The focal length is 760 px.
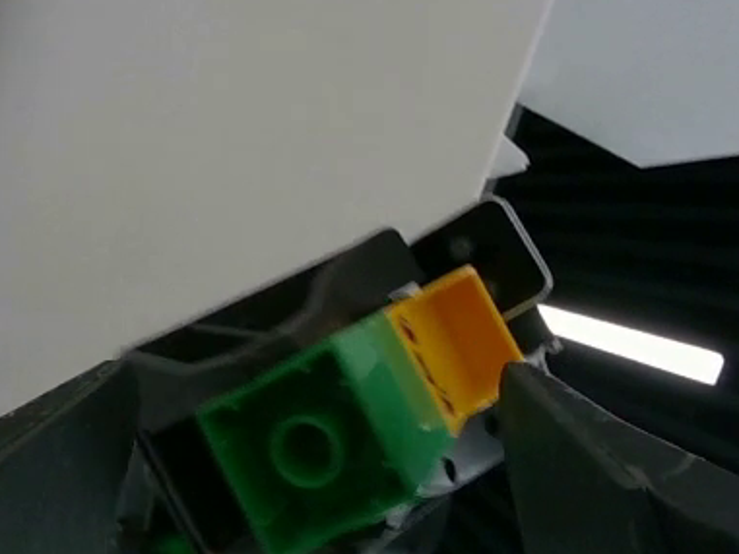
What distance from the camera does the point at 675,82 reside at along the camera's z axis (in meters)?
1.282

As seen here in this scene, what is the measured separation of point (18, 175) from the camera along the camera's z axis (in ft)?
2.372

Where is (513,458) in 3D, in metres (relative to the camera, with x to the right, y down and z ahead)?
(0.026, 0.033, 0.139)

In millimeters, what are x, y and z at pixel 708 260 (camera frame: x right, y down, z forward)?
(1331, -64, 2986)

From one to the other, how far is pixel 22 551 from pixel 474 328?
0.124 metres

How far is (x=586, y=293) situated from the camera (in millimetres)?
3534

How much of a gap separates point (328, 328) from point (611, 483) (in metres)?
0.101

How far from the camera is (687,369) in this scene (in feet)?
9.005

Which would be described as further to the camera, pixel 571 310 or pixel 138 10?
pixel 571 310

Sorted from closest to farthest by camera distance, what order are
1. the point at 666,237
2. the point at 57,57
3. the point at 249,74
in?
the point at 57,57 → the point at 249,74 → the point at 666,237

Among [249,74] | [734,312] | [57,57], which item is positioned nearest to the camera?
[57,57]

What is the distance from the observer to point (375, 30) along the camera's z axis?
811mm

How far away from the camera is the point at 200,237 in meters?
0.783

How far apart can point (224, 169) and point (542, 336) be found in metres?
0.563

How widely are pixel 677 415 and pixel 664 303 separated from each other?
466 mm

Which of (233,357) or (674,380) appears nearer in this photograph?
(233,357)

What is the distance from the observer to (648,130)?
1550 mm

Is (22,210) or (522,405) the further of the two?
(22,210)

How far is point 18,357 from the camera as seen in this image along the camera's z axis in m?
0.744

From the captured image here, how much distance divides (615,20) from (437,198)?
48.6 centimetres

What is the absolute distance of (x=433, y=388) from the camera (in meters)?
0.176

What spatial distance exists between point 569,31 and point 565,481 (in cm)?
121.5

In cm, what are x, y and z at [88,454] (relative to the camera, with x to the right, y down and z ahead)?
(-4.5, 2.8, 11.9)
